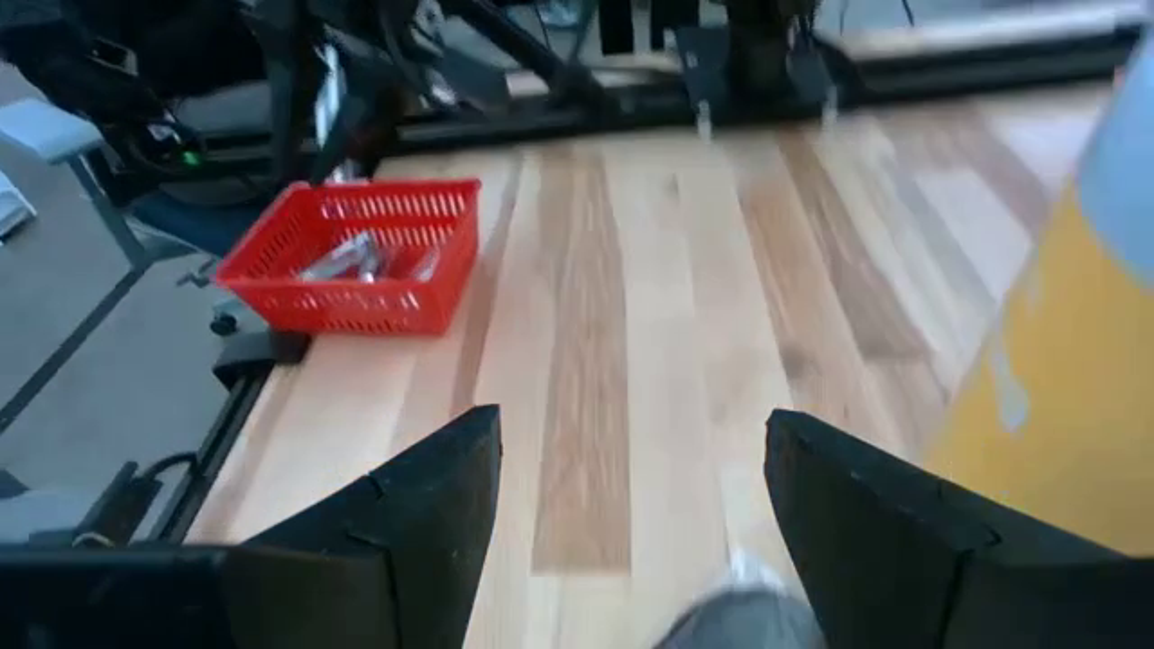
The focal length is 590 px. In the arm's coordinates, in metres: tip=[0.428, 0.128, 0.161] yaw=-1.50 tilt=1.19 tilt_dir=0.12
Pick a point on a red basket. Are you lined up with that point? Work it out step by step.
Red basket: at (419, 215)
Where the gripper would land if it went straight down: below the image
Error right in the image ≈ -0.147 m
Error up in the image ≈ 0.310 m
Image right, in the arm's axes = (cos(yaw), sin(yaw)) = (cos(-1.50), sin(-1.50)) = (0.071, -0.997)
Image up, in the arm's axes = (-sin(yaw), cos(yaw)) = (0.997, 0.071)
Move = error right × image right + error up × image up = -0.147 × (0.071, -0.997) + 0.310 × (0.997, 0.071) = (0.299, 0.169) m
Goal = tip + move = (0.428, 0.128) + (0.299, 0.169) = (0.727, 0.297) m
Distance to move = √(0.299² + 0.169²) = 0.343 m
Lined up (within 0.02 m)? 0.343 ≥ 0.02, so no
